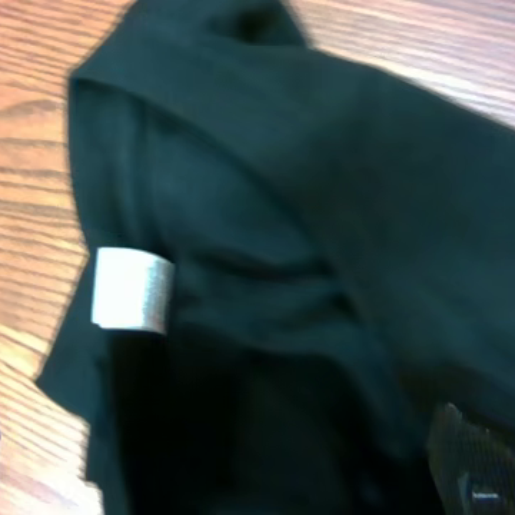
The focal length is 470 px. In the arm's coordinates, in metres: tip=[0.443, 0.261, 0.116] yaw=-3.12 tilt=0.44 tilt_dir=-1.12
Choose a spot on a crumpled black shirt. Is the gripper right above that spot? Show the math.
Crumpled black shirt: at (359, 243)
Going straight down, the gripper lands at: (263, 323)
Gap right in the image: about 0.042 m
Gap up in the image: about 0.036 m
Image right, in the arm's axes = (cos(yaw), sin(yaw)) = (cos(-3.12), sin(-3.12)) = (-1.000, -0.022)
Image up, in the arm's axes = (-sin(yaw), cos(yaw)) = (0.022, -1.000)
Move = gap right * image right + gap up * image up = 0.042 * (-1.000, -0.022) + 0.036 * (0.022, -1.000) = (-0.041, -0.037) m
New position = tip + move = (0.443, 0.261) + (-0.041, -0.037) = (0.402, 0.224) m
Length of the move = sqrt((-0.041)^2 + (-0.037)^2) = 0.055 m
Lined up (within 0.02 m)? 0.055 >= 0.02, so no
